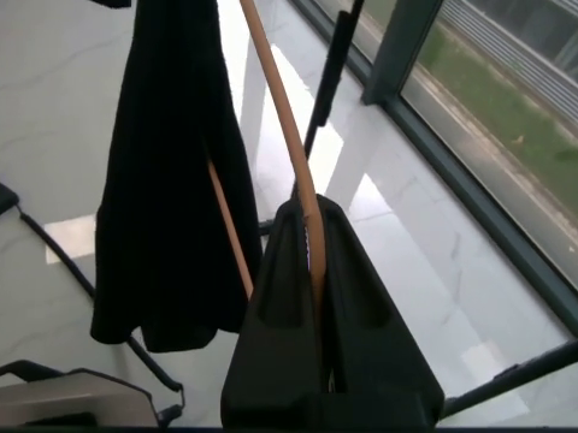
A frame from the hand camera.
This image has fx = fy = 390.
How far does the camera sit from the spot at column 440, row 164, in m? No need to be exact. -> around 1.70m
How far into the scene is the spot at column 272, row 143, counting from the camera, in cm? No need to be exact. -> around 169cm
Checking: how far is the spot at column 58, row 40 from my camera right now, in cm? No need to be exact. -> around 178cm
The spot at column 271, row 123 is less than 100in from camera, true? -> yes
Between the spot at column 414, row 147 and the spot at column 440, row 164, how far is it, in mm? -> around 163mm
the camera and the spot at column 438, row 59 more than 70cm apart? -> yes
